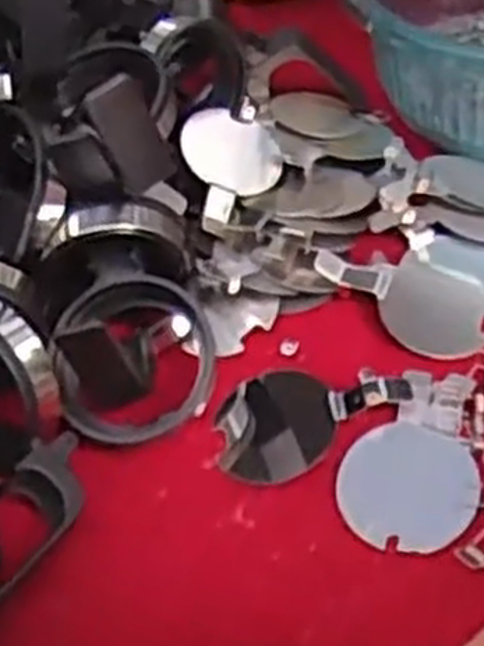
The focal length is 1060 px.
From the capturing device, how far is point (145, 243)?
469 millimetres

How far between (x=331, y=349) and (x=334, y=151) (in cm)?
13.5

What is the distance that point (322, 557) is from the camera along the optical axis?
426 mm

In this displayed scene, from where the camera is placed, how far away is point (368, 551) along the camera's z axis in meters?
0.427

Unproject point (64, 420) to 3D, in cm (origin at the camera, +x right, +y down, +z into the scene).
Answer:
(-7.3, 3.9, 46.0)

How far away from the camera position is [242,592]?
421mm

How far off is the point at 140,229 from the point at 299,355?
95 mm

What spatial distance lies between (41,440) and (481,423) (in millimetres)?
182

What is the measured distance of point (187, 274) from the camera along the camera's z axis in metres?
0.500

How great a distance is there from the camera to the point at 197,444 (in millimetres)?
472

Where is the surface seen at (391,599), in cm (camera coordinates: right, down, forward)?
(5.5, 9.9, 41.0)

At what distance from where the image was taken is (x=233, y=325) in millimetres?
524

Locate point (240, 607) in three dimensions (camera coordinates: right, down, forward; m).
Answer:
(0.000, 0.103, 0.416)

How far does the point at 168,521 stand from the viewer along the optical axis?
444mm

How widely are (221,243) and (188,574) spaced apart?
163 mm

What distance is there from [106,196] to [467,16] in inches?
12.65

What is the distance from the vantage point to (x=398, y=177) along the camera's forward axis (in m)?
0.558
